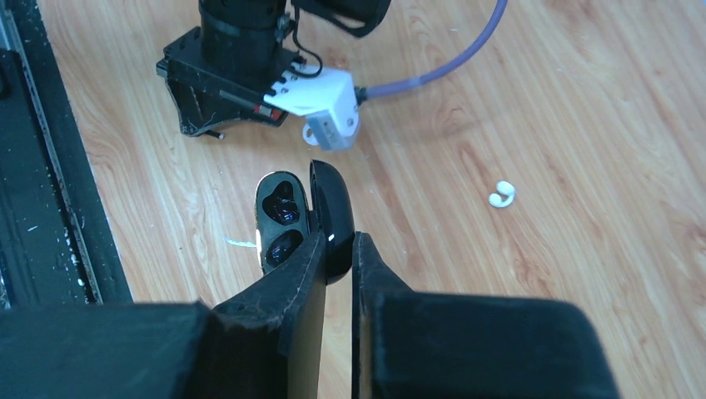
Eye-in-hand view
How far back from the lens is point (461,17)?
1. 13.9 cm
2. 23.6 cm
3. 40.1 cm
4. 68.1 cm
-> 3.
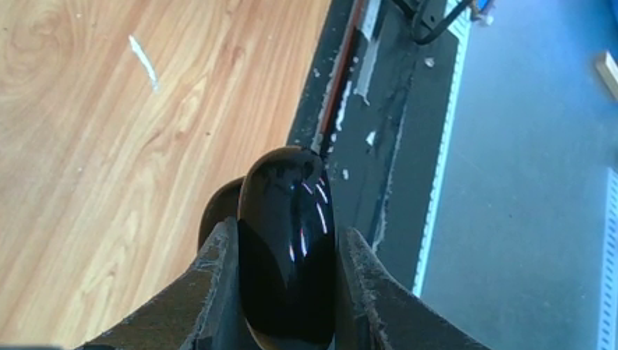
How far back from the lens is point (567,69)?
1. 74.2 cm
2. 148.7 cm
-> 1.
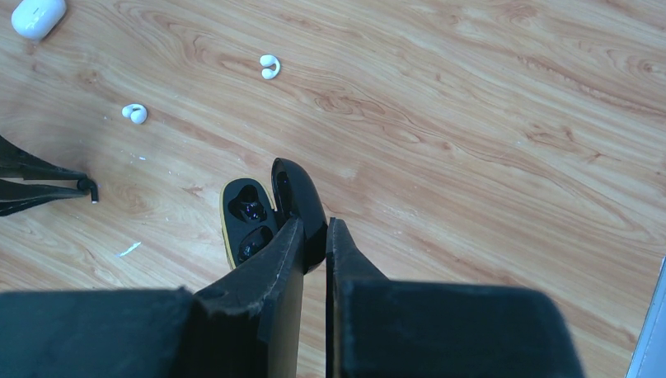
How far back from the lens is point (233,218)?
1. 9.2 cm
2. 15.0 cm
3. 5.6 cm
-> 2.
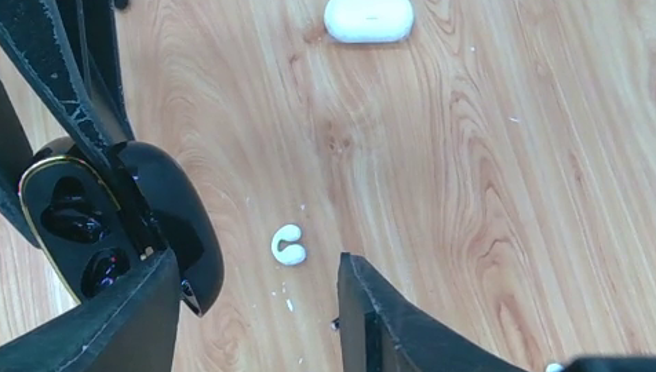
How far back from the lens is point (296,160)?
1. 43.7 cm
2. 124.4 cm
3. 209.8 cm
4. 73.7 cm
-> 1.
